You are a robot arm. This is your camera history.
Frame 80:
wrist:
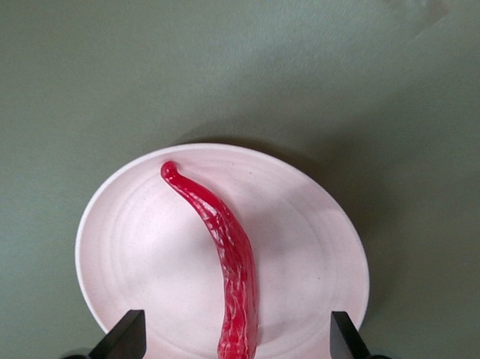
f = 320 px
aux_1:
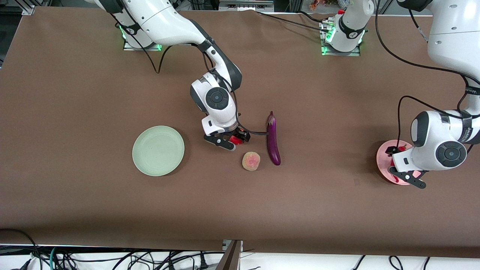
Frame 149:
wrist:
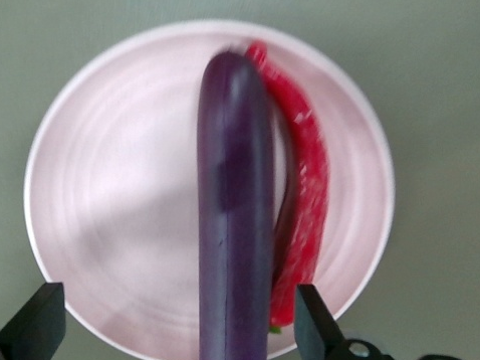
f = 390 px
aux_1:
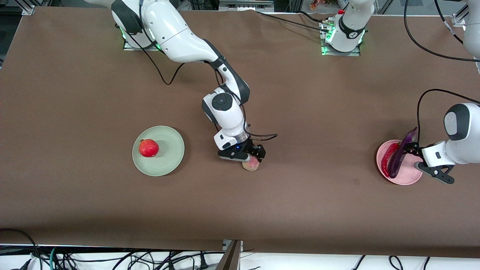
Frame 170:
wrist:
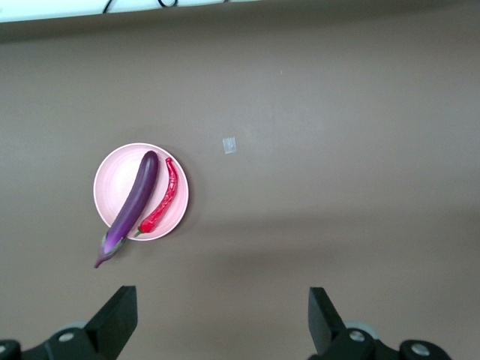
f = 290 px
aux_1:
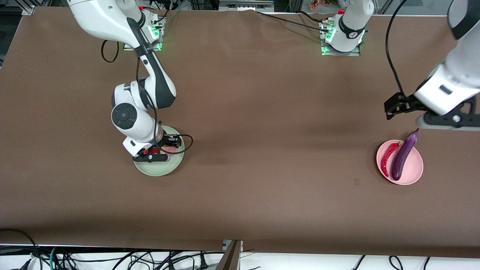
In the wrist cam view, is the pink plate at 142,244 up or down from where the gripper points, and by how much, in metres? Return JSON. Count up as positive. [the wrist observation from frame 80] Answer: {"up_m": 0.024}
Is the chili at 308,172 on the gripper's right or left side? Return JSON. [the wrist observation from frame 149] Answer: {"value": "right"}
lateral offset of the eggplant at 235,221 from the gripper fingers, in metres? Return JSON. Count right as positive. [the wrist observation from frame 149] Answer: {"right_m": 0.024}
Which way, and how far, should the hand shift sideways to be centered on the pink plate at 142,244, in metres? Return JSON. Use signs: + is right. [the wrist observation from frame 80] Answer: {"right_m": -0.074}
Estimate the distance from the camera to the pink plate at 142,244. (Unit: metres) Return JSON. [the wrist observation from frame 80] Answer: {"value_m": 0.226}
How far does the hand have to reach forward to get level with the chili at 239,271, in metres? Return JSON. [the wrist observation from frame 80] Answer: {"value_m": 0.045}
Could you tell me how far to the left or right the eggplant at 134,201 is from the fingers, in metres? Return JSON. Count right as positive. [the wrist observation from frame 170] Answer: {"right_m": -0.197}
